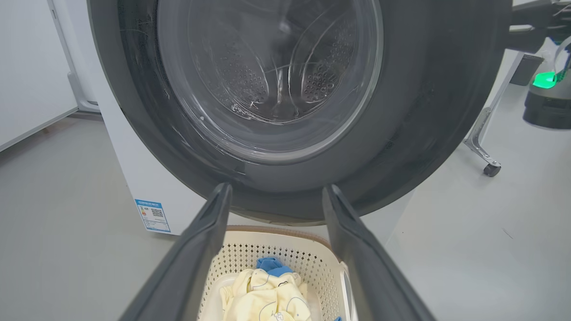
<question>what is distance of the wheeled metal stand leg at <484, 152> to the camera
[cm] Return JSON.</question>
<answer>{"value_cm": 104.0}</answer>
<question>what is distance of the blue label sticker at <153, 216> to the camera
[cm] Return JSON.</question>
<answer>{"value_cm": 55.8}</answer>
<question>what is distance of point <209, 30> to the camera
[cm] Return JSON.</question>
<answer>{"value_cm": 35.2}</answer>
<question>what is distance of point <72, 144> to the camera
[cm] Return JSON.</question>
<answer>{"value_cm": 95.8}</answer>
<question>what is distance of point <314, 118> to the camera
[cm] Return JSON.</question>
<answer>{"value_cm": 40.5}</answer>
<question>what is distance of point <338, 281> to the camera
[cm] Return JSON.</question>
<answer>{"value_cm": 43.5}</answer>
